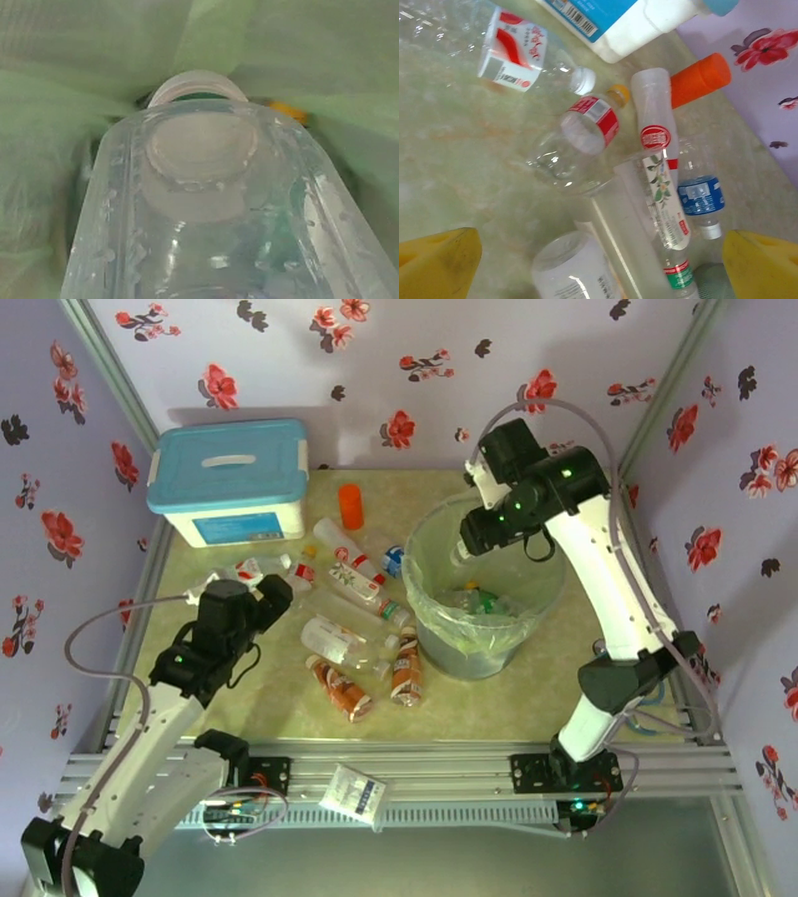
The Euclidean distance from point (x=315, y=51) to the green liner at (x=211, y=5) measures 5.4 centimetres.
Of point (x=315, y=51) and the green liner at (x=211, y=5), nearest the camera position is the green liner at (x=211, y=5).
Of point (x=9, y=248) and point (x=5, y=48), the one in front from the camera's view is point (x=5, y=48).
